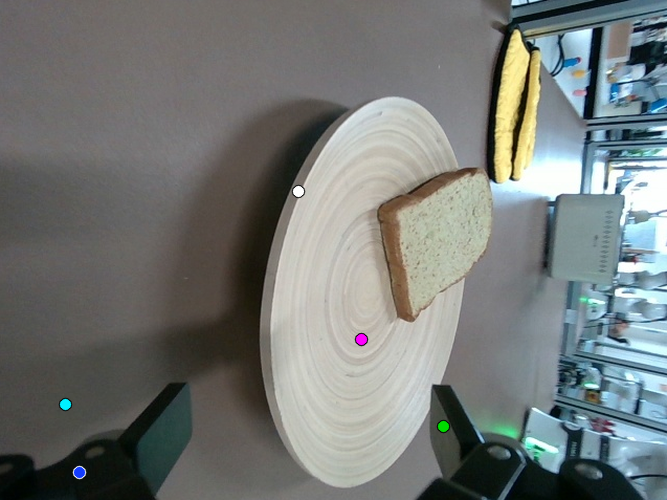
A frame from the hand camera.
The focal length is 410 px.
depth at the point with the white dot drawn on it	22.4 cm.
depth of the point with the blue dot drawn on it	9.9 cm.
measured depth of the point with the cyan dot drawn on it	17.6 cm.
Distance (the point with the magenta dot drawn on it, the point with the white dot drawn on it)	17.0 cm.
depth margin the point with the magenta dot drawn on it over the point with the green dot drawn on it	22.0 cm.
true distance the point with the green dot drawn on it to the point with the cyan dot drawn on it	16.0 cm.
